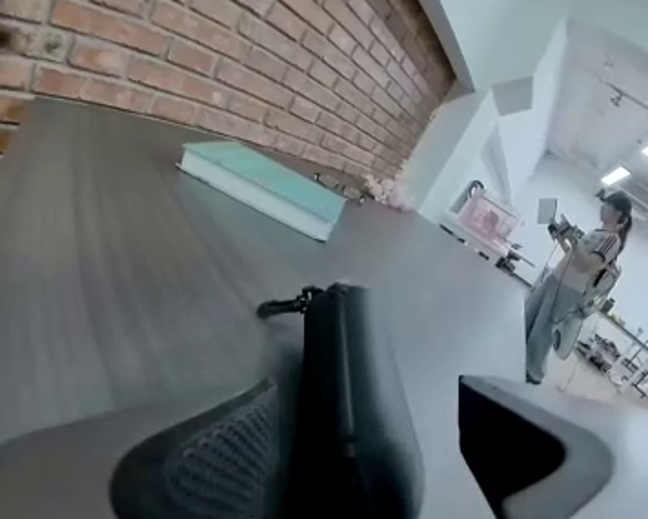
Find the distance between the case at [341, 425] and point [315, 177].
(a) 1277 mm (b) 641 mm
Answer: (b)
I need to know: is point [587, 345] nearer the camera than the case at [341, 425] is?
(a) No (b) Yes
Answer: (a)
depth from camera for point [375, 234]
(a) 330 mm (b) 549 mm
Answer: (b)
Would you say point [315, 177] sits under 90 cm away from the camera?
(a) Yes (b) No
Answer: (a)
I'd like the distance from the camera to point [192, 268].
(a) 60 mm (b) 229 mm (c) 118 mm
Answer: (b)
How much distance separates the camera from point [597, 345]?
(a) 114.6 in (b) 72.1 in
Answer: (a)
